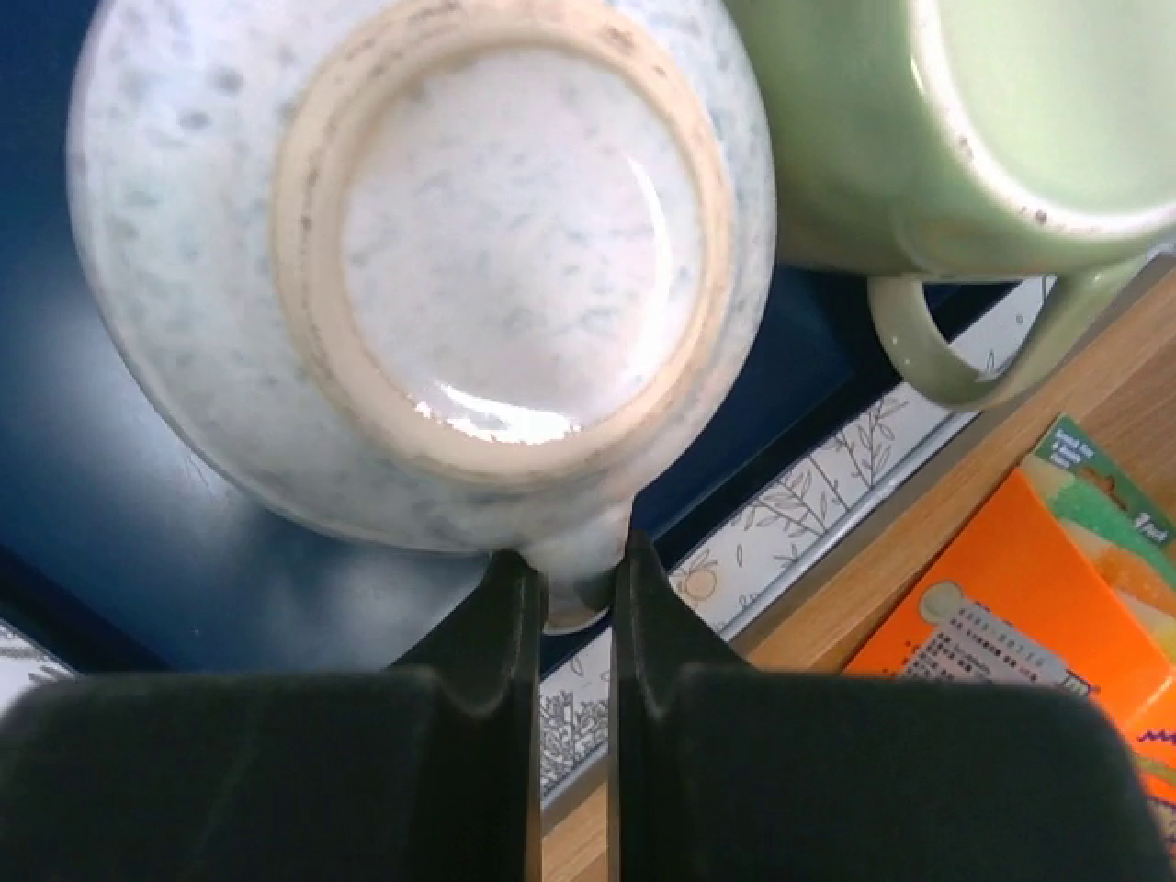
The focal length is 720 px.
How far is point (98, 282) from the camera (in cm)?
8.0
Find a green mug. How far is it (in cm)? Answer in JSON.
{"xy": [961, 138], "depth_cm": 8.9}
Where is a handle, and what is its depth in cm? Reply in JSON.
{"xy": [928, 366], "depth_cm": 15.0}
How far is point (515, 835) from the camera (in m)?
0.064
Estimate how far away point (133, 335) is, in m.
0.081
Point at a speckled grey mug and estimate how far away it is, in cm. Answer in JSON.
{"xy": [427, 256], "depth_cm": 7.6}
